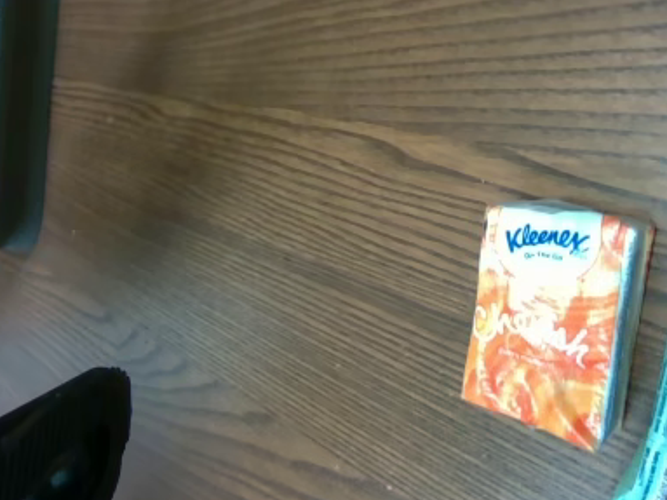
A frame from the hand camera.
1. If the hand keeps moving straight where it points, how far until the fingertips are level with the orange Kleenex pack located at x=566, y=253?
a) 83 millimeters
b) 27 millimeters
c) 47 millimeters
a)
2. Does the direction the gripper faces take it within 32 millimeters of the orange Kleenex pack?
a) Yes
b) No
b)
